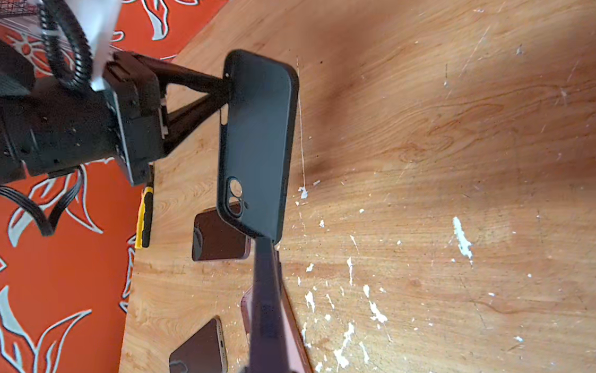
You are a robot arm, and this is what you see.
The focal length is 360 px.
Q1. Estimate how far the surface at (570, 104) lies from the surface at (484, 206) in the physical scene. (Unit: centimeters) A rough figure will do. Write numbers in words.
A1. seven centimetres

Q2. Estimate how far the surface at (387, 26) lies from the surface at (466, 78) in the physical scene. (Unit: centimeters) A rough figure will do. Write numbers in words.
A2. ten centimetres

Q3. Estimate how far the surface at (136, 222) lies from the surface at (326, 163) in the physical scene. (Unit: centimeters) A rough figure will do. Write numbers in words.
A3. sixty-four centimetres

Q4. depth of the surface at (326, 163)
(Unit: centimeters) A rough figure will do. Write numbers in words.
A4. thirty-eight centimetres

Q5. Compute the depth of the surface at (484, 206) in camera coordinates. (Unit: centimeters) A rough figure will do. Write numbers in words.
A5. twenty-six centimetres

